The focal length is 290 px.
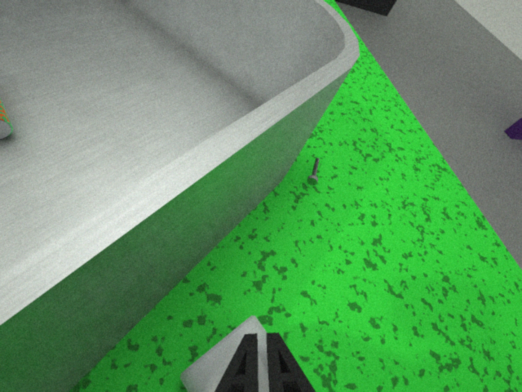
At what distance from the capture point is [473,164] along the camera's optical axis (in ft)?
5.941

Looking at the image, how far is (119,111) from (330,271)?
0.159 metres

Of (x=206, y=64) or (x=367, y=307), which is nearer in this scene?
(x=367, y=307)

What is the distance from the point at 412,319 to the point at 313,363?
70mm

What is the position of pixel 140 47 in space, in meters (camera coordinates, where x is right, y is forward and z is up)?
(-0.091, 0.223, 0.113)

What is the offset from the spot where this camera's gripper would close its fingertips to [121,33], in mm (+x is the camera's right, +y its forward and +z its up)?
(-107, 120, 175)

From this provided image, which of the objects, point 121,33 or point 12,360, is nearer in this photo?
point 12,360

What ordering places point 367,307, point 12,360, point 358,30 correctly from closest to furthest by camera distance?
1. point 12,360
2. point 367,307
3. point 358,30

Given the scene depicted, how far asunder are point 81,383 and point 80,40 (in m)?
0.211

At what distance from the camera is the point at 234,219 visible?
0.146 m

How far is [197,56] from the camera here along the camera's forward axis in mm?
235

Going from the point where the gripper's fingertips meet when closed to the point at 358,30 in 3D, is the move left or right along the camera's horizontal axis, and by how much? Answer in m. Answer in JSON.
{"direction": "right", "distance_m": 0.826}

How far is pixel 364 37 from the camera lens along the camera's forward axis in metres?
2.432

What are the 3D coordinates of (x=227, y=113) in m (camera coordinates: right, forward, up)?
(-0.024, 0.211, 0.059)

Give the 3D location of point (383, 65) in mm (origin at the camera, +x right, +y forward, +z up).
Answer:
(928, 2231, 996)

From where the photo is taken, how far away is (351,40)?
0.146m

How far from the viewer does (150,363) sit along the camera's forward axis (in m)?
0.117

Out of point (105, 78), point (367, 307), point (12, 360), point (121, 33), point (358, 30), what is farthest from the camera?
point (358, 30)

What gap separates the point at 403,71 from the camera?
2289 millimetres

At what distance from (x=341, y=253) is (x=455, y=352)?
80 millimetres

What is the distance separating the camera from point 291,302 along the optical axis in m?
0.149

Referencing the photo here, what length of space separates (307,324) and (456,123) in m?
2.414

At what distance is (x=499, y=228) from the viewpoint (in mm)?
1517

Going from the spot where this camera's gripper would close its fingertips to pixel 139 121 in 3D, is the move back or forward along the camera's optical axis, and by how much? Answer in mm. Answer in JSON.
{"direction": "forward", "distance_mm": 76}

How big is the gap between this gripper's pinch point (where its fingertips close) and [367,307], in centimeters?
8.2

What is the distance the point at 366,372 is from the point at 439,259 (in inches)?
4.00

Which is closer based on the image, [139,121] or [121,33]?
[139,121]
